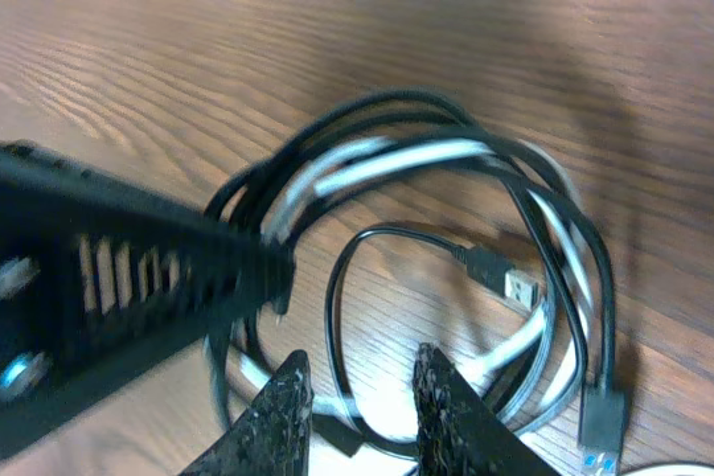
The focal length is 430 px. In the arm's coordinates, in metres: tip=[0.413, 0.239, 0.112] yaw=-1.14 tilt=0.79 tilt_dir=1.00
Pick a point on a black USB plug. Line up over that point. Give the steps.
Black USB plug: pixel (603, 414)
Spot straight below the gripper: (476, 361)
Gap right in the image ≈ 0.049 m
Gap up in the image ≈ -0.018 m
Image right, in the arm's axes = (cos(yaw), sin(yaw)) = (cos(-1.14), sin(-1.14)) = (0.418, -0.909)
Image up, in the arm's axes = (-sin(yaw), cos(yaw)) = (0.909, 0.418)
Move = gap right × image right + gap up × image up = 0.049 × (0.418, -0.909) + (-0.018) × (0.909, 0.418) = (0.004, -0.052) m
New position = tip + move = (0.413, 0.239) + (0.004, -0.052) = (0.417, 0.187) m
Length of the move = √(0.004² + (-0.052)²) = 0.052 m
Lined up before moving (within 0.02 m)? 0.052 ≥ 0.02, so no
